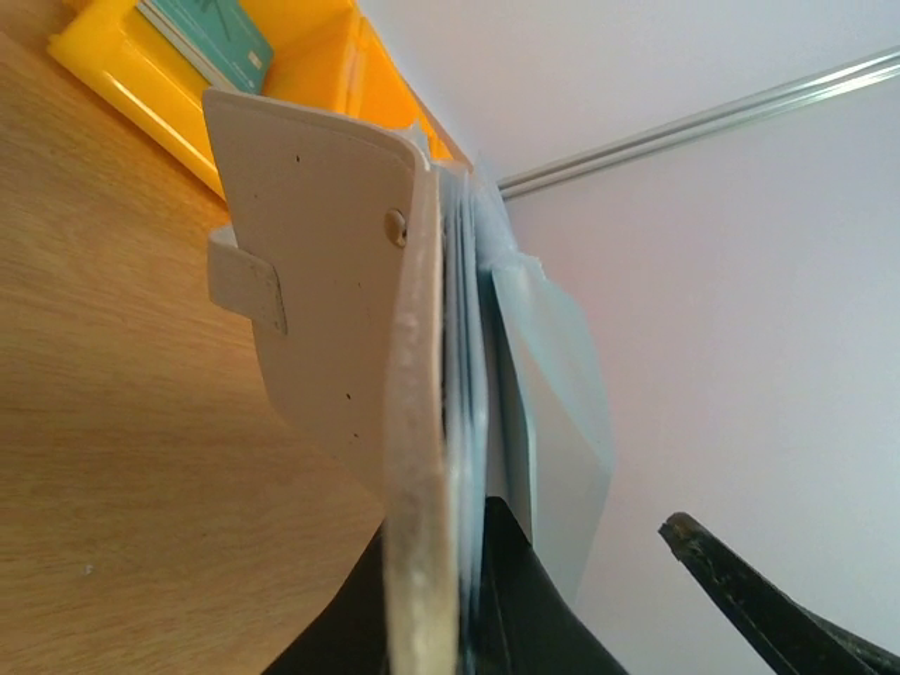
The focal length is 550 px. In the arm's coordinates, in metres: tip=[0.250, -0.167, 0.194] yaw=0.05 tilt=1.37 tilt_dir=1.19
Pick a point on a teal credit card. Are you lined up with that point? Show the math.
Teal credit card: at (214, 34)
Where the gripper would land if lowered straight down: left of the picture
Gap right in the picture ≈ -0.010 m (measured in the arm's xy plane; from this camera angle, the point appears right of the landing spot)
Gap up in the picture ≈ 0.310 m
Picture right, in the arm's axes = (cos(yaw), sin(yaw)) = (cos(0.05), sin(0.05)) = (0.999, 0.050)
Picture up, in the arm's axes = (-sin(yaw), cos(yaw)) = (-0.050, 0.999)
Move = gap right * picture right + gap up * picture up = -0.010 * (0.999, 0.050) + 0.310 * (-0.050, 0.999) = (-0.025, 0.309) m
New position = tip + move = (0.250, -0.167) + (-0.025, 0.309) = (0.225, 0.142) m
Length of the move = sqrt((-0.025)^2 + 0.309^2) = 0.310 m
Lined up (within 0.02 m)? 0.310 >= 0.02, so no
